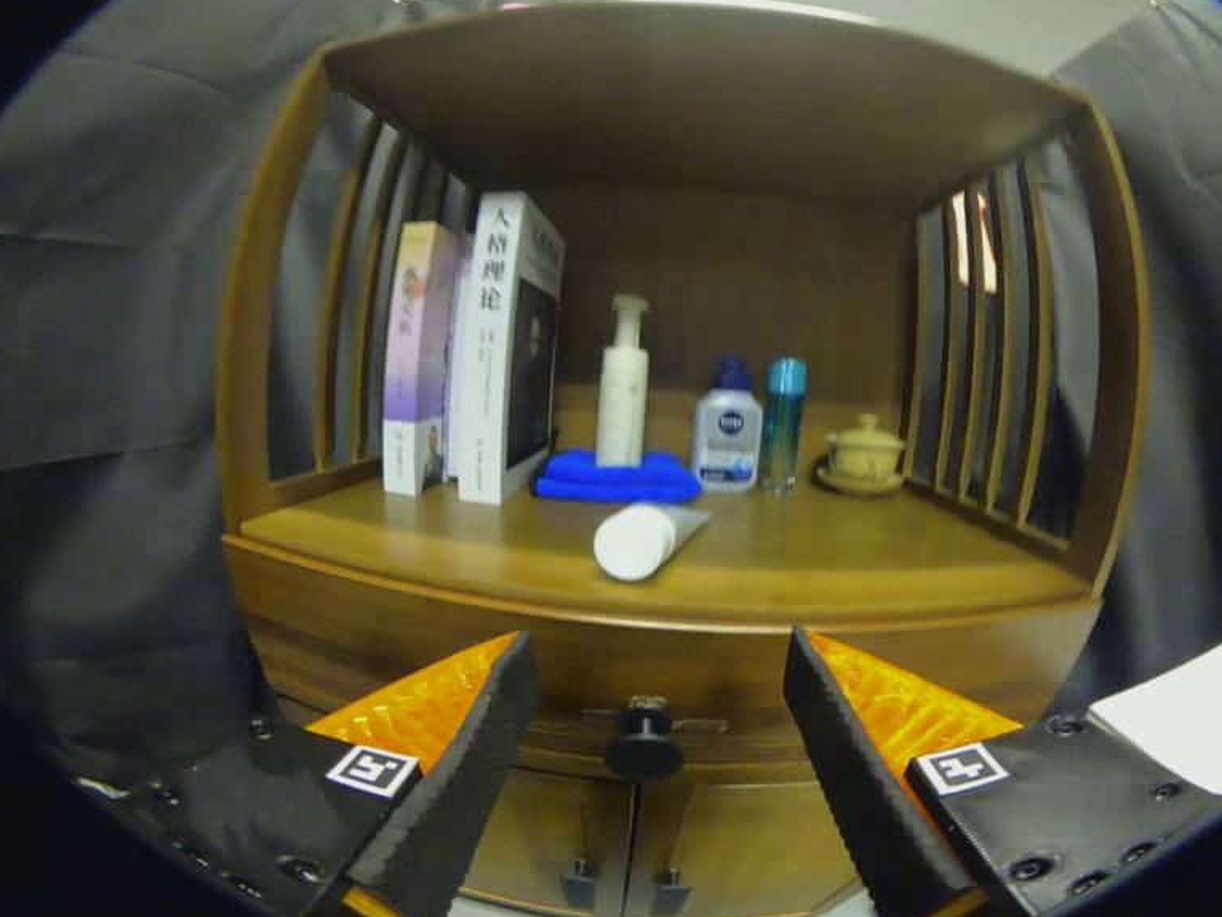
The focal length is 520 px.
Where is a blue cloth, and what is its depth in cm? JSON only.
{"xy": [575, 479], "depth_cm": 39.6}
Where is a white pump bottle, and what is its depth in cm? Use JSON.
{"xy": [626, 362], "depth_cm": 45.1}
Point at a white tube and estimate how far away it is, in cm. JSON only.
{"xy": [646, 530], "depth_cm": 25.3}
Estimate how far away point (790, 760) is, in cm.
21.2
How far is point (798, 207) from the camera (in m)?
0.517
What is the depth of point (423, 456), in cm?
36.0
